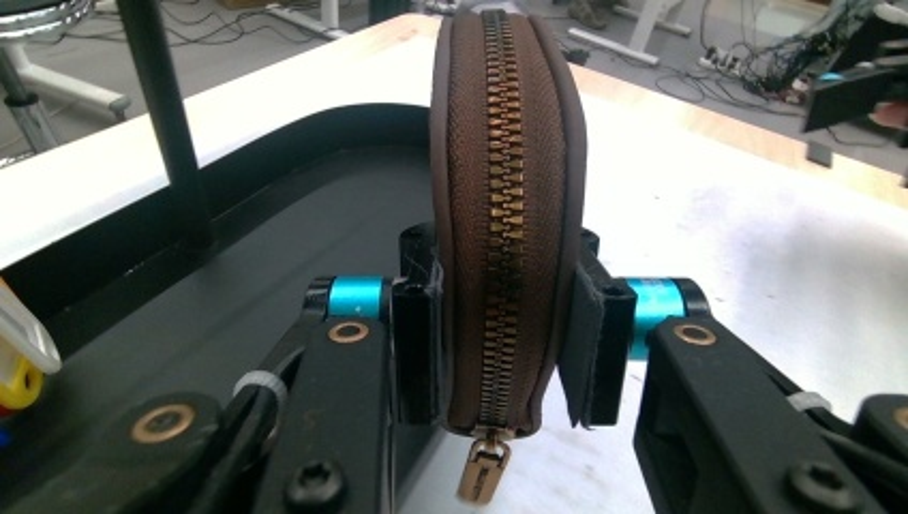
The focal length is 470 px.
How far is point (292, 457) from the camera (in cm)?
5.0
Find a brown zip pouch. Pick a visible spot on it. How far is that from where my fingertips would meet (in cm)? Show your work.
Where the fingertips would meet: at (496, 283), depth ≈ 11.2 cm
Brown zip pouch: at (508, 131), depth ≈ 8.1 cm
Forward = object depth − fingertip depth = 8.1 − 11.2 = -3.1 cm
Right of the fingertips ≈ -0.1 cm
Down from the fingertips ≈ -2.8 cm
Total distance = √(forward² + right² + down²) = √((-3.1)² + (-0.1)² + (-2.8)²) = 4.2 cm
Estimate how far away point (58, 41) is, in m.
1.59
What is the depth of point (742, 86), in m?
2.37
